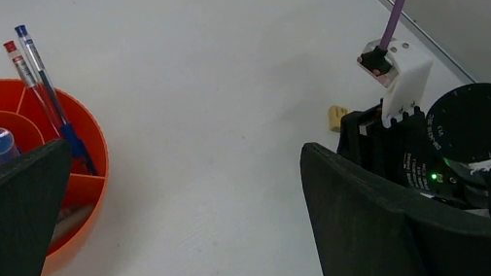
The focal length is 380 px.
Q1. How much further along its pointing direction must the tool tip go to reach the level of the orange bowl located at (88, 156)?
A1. 8.2 cm

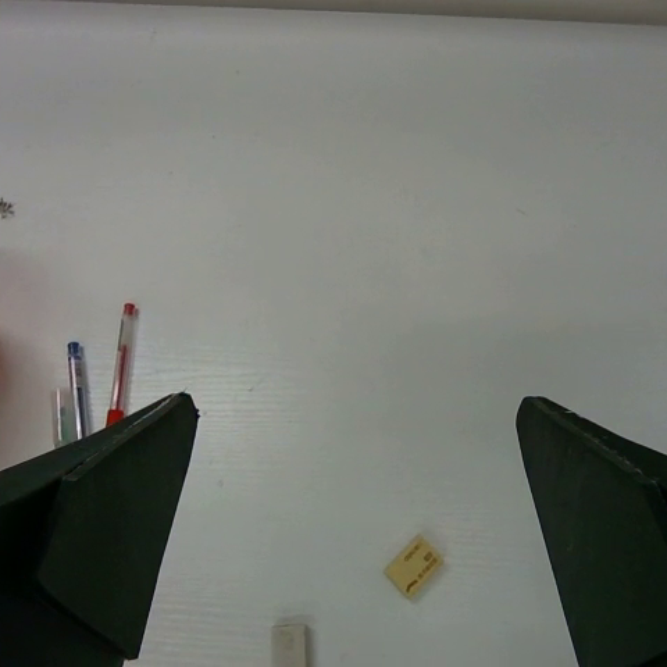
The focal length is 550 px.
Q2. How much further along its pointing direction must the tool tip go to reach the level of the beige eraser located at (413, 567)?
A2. 2.9 cm

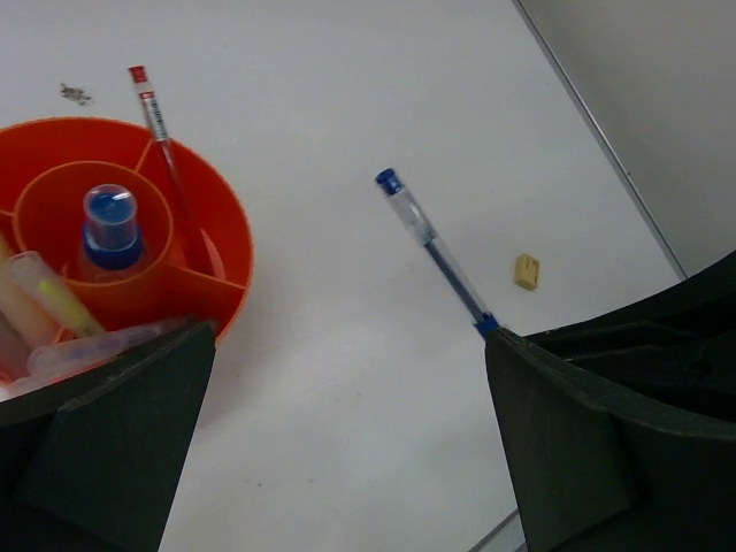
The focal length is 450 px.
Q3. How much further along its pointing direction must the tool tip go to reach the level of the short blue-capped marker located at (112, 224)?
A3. 3.6 cm

